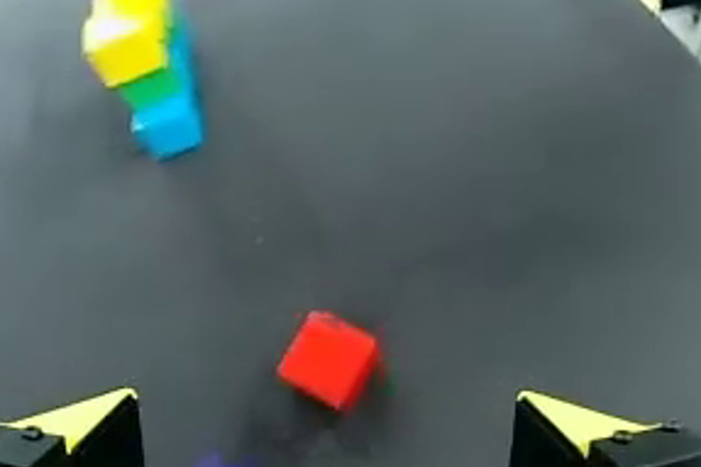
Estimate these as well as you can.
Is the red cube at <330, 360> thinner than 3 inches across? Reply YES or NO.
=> YES
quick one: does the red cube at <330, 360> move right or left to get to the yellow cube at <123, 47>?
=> Left
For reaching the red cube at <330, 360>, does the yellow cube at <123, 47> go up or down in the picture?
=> Down
